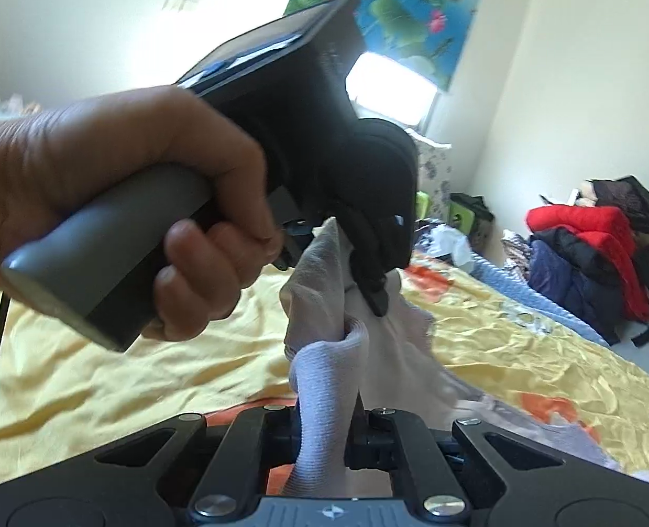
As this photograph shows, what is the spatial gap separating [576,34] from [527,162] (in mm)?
1088

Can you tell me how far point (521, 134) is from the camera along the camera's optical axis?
2.384 meters

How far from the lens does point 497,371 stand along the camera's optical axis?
34.5 centimetres

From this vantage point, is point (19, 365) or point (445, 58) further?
point (445, 58)

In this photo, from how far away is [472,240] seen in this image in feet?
7.735

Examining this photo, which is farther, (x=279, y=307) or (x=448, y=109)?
(x=448, y=109)

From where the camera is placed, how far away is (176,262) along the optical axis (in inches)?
4.42

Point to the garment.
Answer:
(331, 368)

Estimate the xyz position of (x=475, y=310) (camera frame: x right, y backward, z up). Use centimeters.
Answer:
(21.4, -52.5, -6.5)

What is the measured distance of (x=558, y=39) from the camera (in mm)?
2106

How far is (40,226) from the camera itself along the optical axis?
0.316 feet

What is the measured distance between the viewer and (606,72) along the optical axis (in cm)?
178.2

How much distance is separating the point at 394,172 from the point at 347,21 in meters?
0.076

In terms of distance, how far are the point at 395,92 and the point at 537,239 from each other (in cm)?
134.4

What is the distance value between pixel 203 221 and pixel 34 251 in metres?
0.057

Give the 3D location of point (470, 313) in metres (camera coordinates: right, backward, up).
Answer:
(0.196, -0.497, -0.064)

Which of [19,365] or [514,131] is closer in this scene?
[19,365]

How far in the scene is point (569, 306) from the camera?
1250mm
